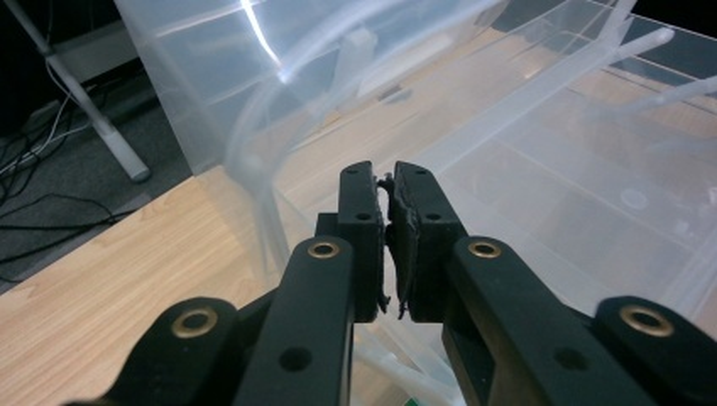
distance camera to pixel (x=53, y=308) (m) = 0.34
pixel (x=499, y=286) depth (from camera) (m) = 0.07
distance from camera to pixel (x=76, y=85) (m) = 1.44
